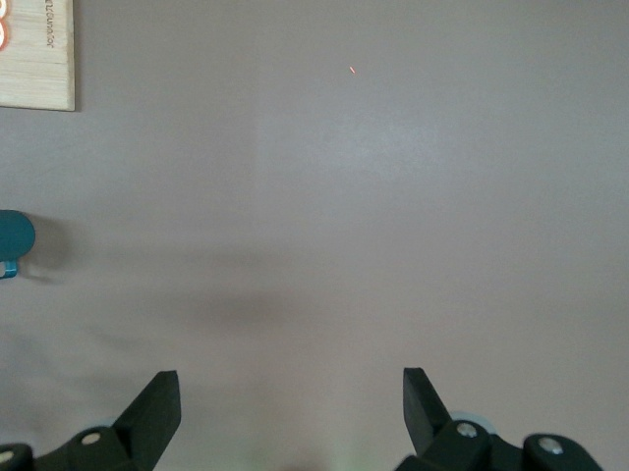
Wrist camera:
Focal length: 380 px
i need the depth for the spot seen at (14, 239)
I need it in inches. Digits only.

21.6

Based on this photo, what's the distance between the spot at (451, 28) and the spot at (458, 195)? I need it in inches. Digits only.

10.0

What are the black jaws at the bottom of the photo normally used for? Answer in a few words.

Grasping and holding objects

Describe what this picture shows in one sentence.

Two black gripper fingers reach in from the bottom over a mostly bare grey surface, with part of a light wooden board in the top left corner and a rounded teal object at the left edge.

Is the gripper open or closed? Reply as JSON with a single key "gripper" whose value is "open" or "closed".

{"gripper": "open"}

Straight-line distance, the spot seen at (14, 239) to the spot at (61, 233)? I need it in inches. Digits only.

2.4

